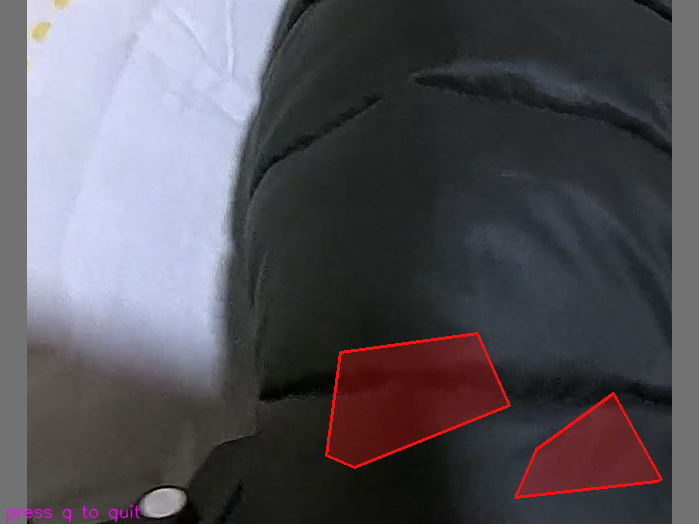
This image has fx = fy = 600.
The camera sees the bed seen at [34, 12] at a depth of 120 mm.
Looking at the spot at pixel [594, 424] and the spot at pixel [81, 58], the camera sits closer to the spot at pixel [594, 424].
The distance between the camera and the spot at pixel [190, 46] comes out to 145 mm.
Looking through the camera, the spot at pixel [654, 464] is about 78 mm away.
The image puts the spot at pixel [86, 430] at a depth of 107 mm.
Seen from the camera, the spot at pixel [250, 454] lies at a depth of 91 mm.
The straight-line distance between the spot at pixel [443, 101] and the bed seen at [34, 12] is 102 mm.
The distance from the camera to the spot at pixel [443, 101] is 94 mm.
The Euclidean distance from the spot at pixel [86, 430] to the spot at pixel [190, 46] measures 95 mm.
